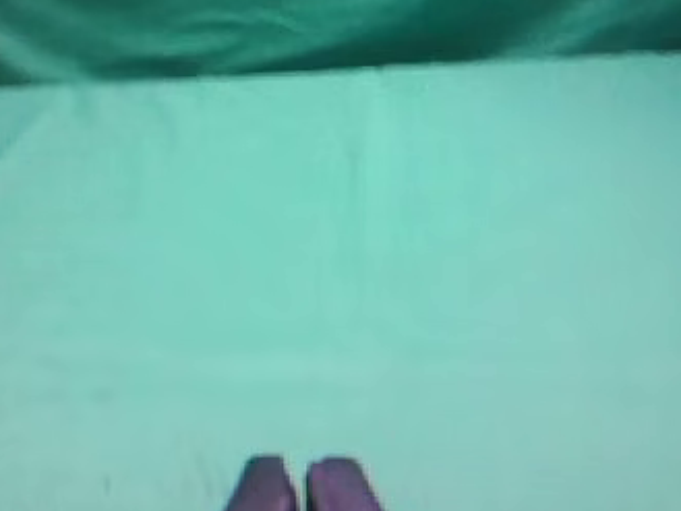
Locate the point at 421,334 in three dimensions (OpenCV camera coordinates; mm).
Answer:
(34, 33, 433)

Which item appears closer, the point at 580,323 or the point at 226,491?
the point at 226,491

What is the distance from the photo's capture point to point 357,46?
2.363 feet

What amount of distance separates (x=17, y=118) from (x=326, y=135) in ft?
0.739

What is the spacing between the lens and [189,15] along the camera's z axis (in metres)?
0.729

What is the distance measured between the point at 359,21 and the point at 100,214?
0.256m

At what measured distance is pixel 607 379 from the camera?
39.8 cm

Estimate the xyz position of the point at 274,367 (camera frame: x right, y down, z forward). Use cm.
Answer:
(-2.8, 4.7, 42.3)

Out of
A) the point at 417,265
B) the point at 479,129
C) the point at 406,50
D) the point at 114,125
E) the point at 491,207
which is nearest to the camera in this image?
the point at 417,265

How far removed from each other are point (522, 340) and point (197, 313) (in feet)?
0.479

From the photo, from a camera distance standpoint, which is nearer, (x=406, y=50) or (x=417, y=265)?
(x=417, y=265)

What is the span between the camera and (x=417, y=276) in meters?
0.472

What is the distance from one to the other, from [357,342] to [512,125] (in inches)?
8.82

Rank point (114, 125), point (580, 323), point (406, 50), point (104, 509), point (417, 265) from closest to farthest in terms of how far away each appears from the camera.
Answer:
point (104, 509), point (580, 323), point (417, 265), point (114, 125), point (406, 50)

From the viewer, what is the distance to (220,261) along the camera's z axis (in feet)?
1.642

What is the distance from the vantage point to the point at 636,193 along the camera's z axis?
0.518 meters

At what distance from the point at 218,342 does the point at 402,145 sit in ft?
0.661

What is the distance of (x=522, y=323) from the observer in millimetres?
434

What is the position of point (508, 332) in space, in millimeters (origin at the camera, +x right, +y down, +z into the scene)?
(70, 32, 429)

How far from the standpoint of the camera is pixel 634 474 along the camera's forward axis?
354 mm

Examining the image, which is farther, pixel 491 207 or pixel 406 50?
pixel 406 50

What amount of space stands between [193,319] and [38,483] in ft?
0.357

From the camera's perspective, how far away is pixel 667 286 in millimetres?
446
